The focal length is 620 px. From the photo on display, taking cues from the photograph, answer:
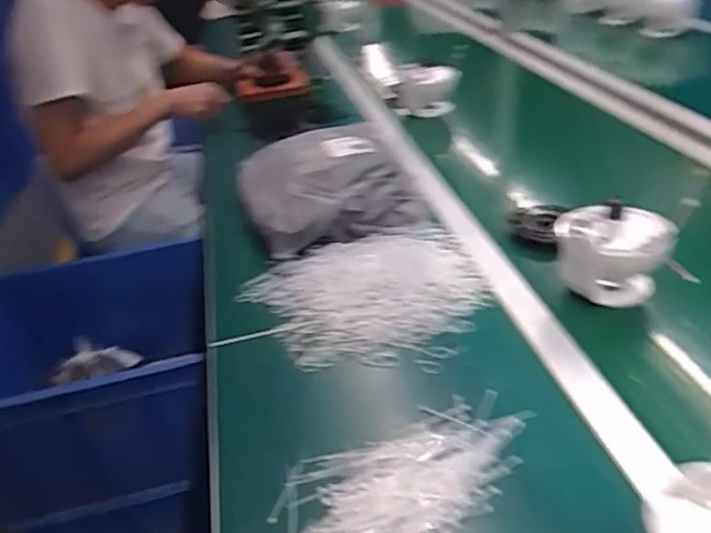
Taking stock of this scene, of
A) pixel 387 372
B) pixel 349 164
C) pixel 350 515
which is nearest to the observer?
pixel 350 515

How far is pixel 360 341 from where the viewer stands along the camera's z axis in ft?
2.289

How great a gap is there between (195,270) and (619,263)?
2.796 ft

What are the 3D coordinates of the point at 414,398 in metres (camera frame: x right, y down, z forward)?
(0.058, 0.132, 0.615)

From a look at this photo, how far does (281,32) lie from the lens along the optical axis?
1.375m

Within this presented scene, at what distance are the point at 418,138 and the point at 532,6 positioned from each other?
1261mm

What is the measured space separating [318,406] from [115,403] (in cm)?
51.5

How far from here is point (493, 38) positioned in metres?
1.791

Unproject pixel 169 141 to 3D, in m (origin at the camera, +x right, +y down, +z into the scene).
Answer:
(-0.446, -0.300, 1.484)

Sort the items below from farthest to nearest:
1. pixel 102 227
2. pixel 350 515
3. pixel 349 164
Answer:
pixel 102 227, pixel 349 164, pixel 350 515

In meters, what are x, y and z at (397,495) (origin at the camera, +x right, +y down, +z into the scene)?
(0.035, 0.192, 0.519)

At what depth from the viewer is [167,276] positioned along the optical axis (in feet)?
4.273

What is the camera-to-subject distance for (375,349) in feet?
2.253

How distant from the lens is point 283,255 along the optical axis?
84.4 cm

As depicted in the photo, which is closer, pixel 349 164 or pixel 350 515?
pixel 350 515

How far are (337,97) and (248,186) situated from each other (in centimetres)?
51.2

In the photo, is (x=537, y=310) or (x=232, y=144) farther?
(x=232, y=144)

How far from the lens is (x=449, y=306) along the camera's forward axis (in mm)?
732

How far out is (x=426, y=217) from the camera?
0.897 metres

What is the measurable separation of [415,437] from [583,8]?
187.3 centimetres

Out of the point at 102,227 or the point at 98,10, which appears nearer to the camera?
the point at 98,10

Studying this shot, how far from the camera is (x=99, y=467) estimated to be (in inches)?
41.04

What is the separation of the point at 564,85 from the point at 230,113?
83.9 cm
